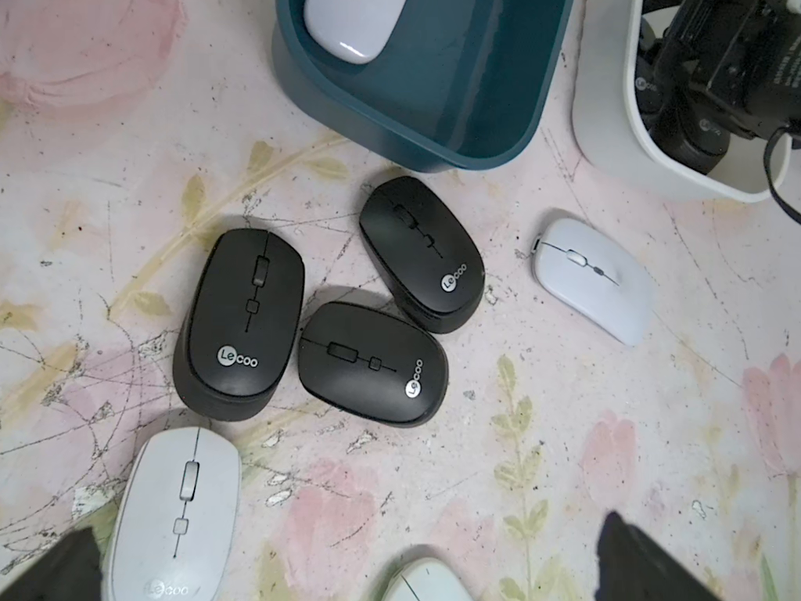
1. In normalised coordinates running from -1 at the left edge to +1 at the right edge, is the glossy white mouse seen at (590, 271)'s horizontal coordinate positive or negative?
Positive.
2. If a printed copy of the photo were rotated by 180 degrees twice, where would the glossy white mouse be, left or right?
Right.
